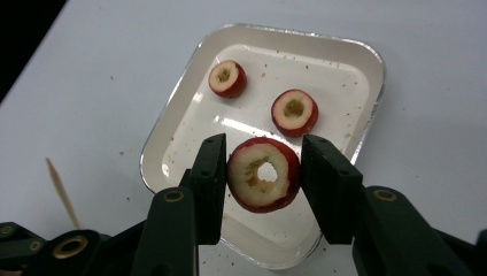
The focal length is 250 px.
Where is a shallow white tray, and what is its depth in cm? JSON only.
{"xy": [330, 66], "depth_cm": 17.8}
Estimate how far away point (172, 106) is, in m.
0.213
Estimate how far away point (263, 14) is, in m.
0.222
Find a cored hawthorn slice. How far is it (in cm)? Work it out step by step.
Position in the image: (294, 112)
Edge pixels: (278, 97), (311, 129)
Span in the image = √((311 - 278)² + (129 - 97)²) = 46 px
True span ≈ 2.9 cm
Distance = focal length × true span / span in the image = 250 × 2.9 / 46 = 15.8 cm
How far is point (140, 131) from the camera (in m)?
0.240
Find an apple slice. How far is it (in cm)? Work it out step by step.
Position in the image: (262, 196)
Edge pixels: (263, 137), (263, 212)
Span in the image = 212 - 137 = 75 px
True span ≈ 2.4 cm
Distance = focal length × true span / span in the image = 250 × 2.4 / 75 = 8.0 cm
